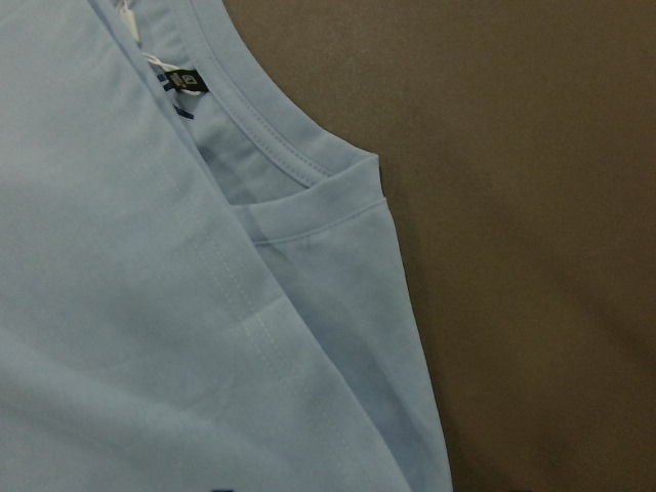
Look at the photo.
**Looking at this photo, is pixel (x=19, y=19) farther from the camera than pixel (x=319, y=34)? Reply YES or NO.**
YES

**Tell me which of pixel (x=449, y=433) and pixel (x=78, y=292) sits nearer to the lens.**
pixel (x=449, y=433)

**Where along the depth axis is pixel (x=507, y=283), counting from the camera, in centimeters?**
17.4 cm

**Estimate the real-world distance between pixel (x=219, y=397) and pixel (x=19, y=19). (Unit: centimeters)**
22.5 cm

